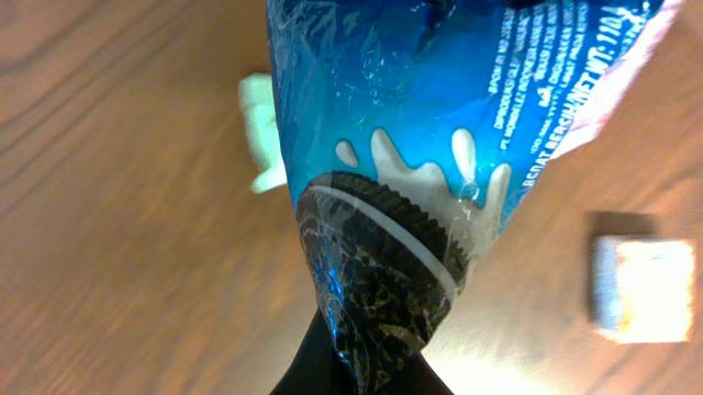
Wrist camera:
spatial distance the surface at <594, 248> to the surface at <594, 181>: 2 inches
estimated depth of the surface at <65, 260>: 10 inches
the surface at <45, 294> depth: 10 inches
